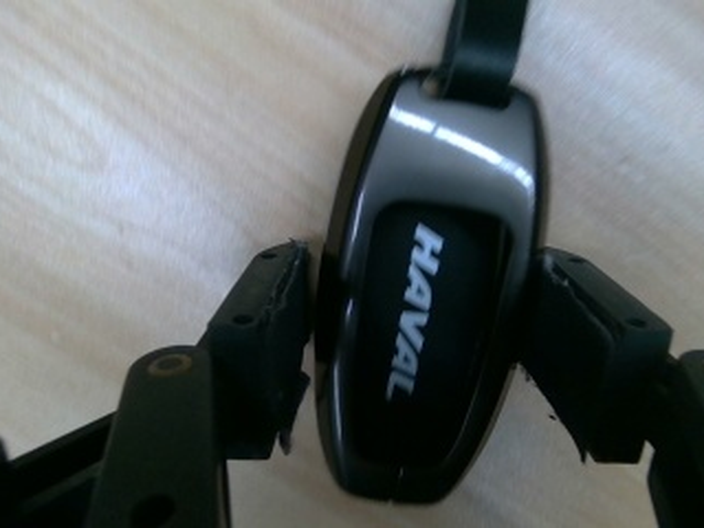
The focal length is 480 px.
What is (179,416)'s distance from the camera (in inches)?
2.17

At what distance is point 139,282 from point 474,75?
0.082 meters

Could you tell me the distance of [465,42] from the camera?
75 mm

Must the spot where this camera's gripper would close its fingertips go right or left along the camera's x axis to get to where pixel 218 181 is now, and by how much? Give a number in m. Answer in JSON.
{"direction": "left", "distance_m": 0.043}

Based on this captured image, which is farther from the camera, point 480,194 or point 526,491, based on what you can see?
point 526,491

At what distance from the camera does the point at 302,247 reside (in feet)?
0.335

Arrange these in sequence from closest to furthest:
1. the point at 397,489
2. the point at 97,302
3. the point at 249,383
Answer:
the point at 249,383, the point at 397,489, the point at 97,302

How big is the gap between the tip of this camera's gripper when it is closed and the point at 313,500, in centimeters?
5.8

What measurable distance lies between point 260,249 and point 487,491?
3.18 inches

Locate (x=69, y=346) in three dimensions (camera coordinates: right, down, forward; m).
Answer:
(-0.065, 0.019, 0.113)

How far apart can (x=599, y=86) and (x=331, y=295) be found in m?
0.069

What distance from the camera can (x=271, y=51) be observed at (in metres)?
0.096

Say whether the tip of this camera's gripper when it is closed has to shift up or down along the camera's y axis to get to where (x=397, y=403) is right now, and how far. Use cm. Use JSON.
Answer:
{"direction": "down", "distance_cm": 1.8}

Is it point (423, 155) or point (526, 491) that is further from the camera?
point (526, 491)

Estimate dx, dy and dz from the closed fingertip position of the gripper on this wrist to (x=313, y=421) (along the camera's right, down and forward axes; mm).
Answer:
(-23, 31, 2)

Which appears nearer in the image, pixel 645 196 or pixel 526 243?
pixel 526 243

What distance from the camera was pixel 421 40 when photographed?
95 mm

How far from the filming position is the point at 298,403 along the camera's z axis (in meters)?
0.085

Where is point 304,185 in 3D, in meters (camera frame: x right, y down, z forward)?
(-0.010, -0.017, 0.102)

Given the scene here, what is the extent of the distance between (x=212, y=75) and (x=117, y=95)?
2.0 cm

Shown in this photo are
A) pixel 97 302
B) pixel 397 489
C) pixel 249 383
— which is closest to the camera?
pixel 249 383

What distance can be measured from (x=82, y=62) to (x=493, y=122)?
82mm

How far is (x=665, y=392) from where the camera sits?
0.209 feet

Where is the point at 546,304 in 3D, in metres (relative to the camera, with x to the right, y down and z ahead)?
(0.033, 0.007, 0.080)

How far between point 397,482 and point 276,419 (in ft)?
0.102

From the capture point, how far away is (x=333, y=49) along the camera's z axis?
0.096 metres

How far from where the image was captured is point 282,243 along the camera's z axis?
10.5 centimetres
